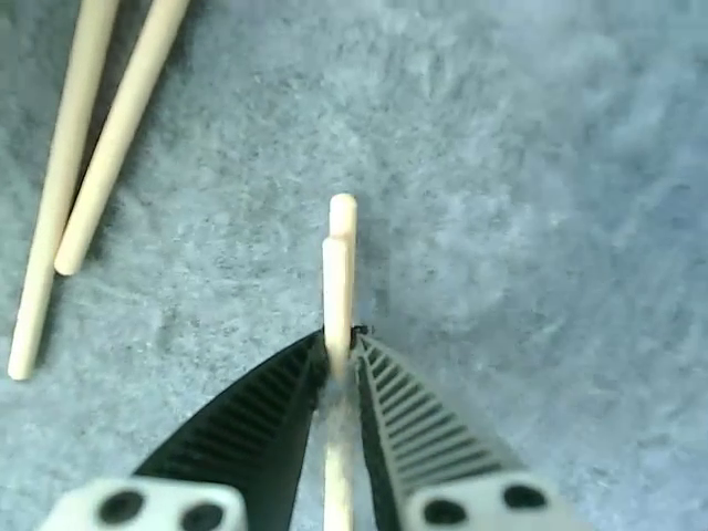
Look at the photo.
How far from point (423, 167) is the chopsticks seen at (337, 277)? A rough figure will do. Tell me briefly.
Roughly 3 cm in a straight line.
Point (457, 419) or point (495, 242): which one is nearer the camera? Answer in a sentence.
I'd say point (457, 419).
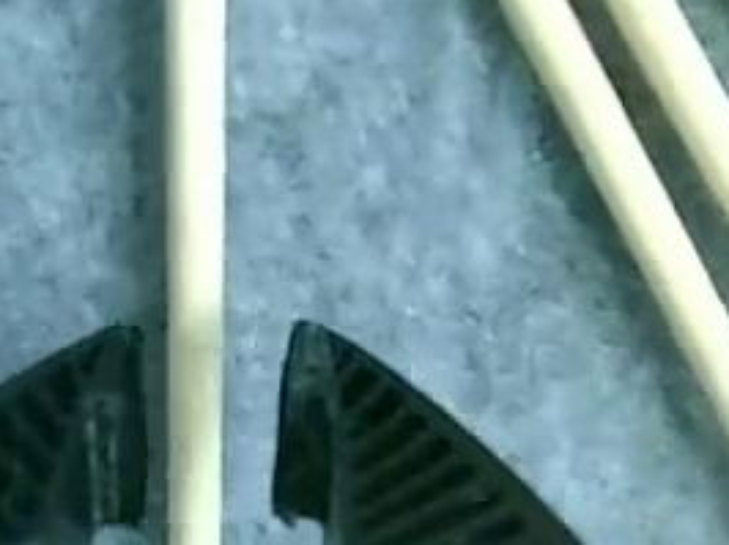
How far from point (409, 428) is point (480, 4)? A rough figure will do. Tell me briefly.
Roughly 4 cm in a straight line.
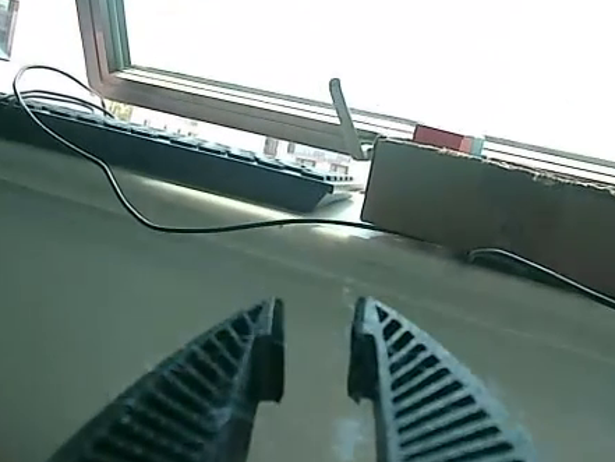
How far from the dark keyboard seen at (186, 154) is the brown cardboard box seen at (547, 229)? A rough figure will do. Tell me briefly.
Roughly 21 cm in a straight line.
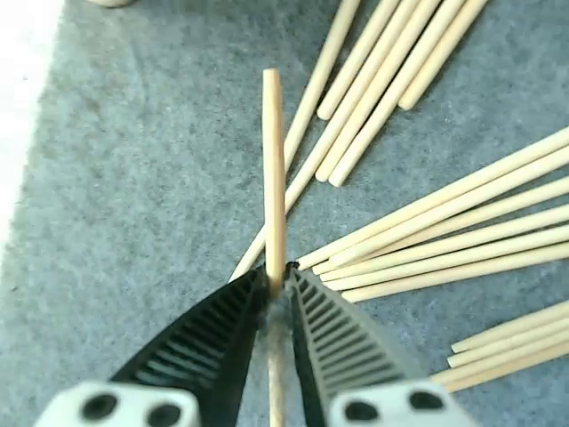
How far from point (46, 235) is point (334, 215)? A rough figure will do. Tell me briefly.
Roughly 15 cm in a straight line.
